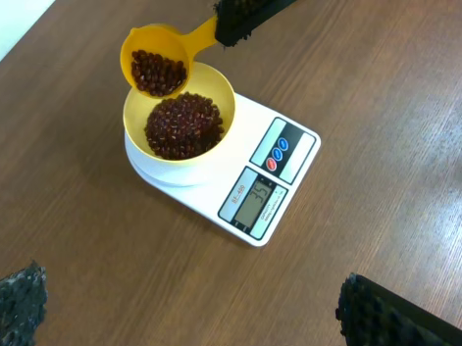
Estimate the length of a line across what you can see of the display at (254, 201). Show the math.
Physical size ≈ 5.1 cm
Edge pixels: (242, 223), (264, 185)
Size in the image = √((264 − 242)² + (223 − 185)²) = 44 px
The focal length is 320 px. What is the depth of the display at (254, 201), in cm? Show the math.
Distance = focal length × physical size ÷ size in the image = 320 × 5.1 ÷ 44 = 37.1 cm
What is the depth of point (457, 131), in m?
0.375
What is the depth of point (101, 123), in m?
0.436
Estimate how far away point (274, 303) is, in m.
0.339
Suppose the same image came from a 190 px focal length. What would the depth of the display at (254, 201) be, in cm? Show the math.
Distance = focal length × physical size ÷ size in the image = 190 × 5.1 ÷ 44 = 22.0 cm
